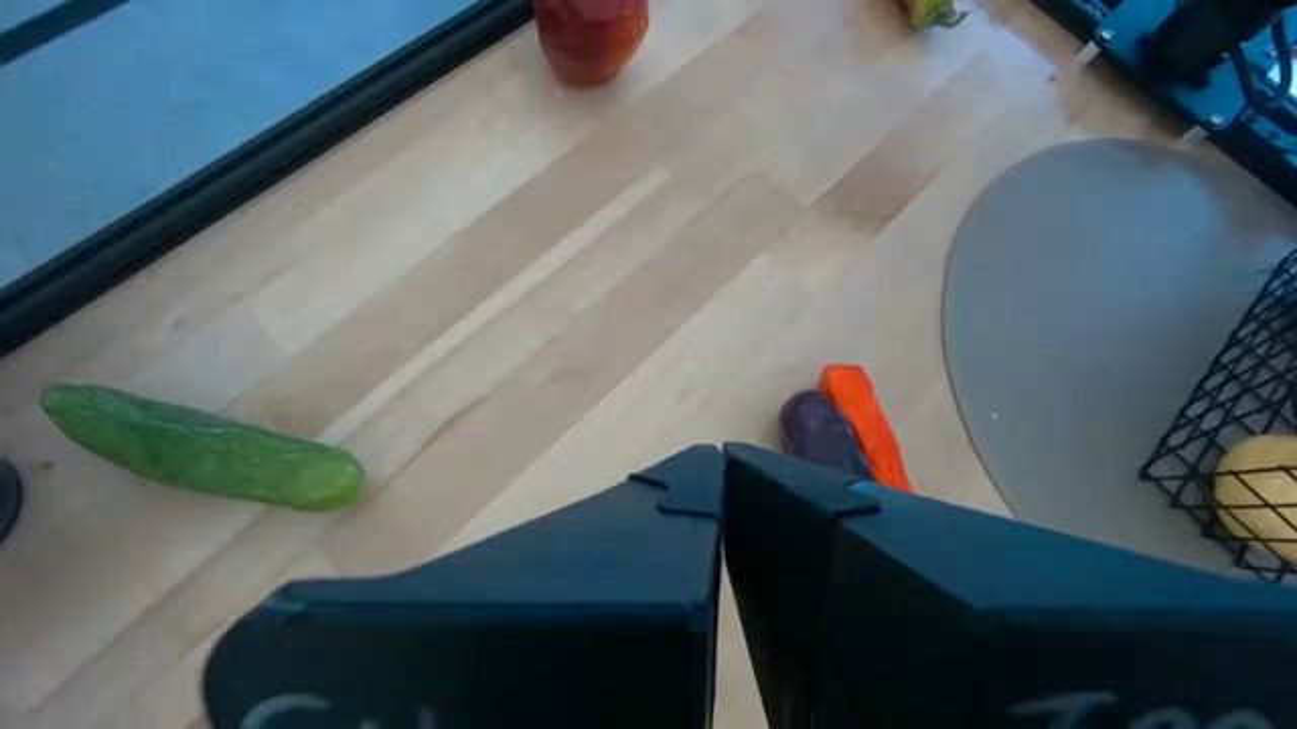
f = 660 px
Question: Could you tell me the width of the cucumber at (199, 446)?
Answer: 3.8cm.

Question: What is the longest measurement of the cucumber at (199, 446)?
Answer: 16.0cm.

